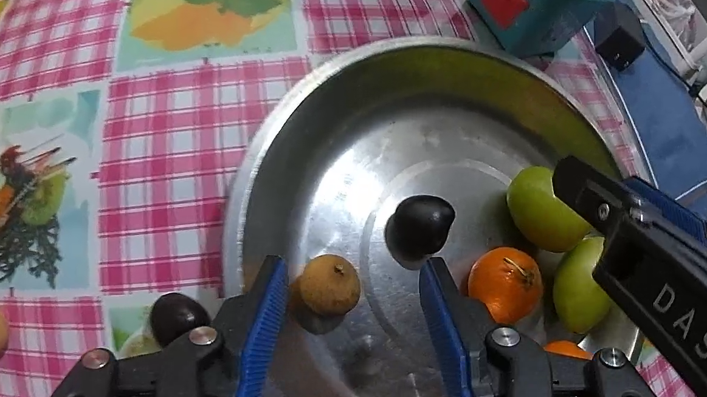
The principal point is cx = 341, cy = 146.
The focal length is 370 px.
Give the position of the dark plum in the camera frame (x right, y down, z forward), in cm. 3.1, 2.6, 16.5
